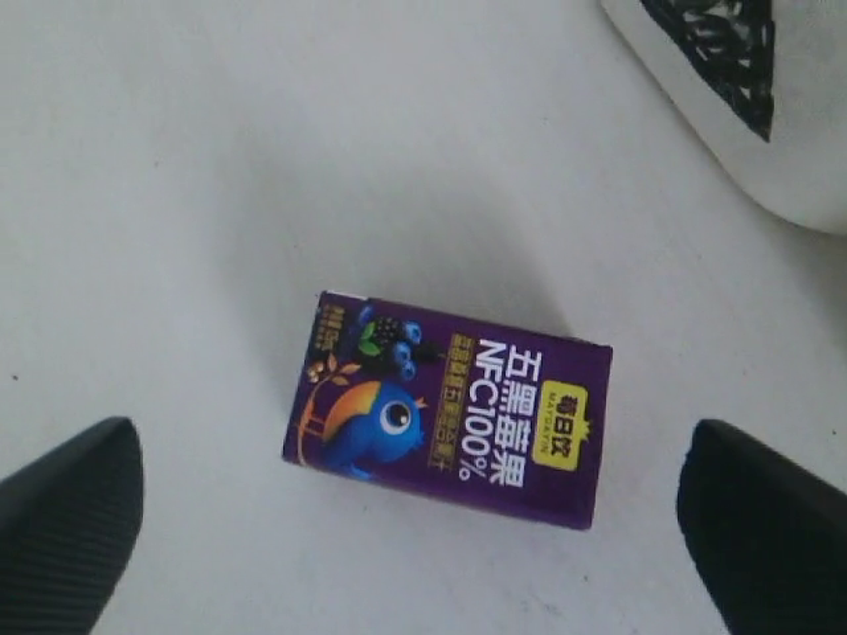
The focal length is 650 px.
**Question:** How far left or right should I steer the arm to line up with the dark purple carton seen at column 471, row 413? (Unit: centimetres)
**Answer:** right 1.5

**Question:** Where along the depth axis is the dark purple carton, counting from the camera? (Unit: centimetres) Leave out the unit.
**Answer:** 18.3

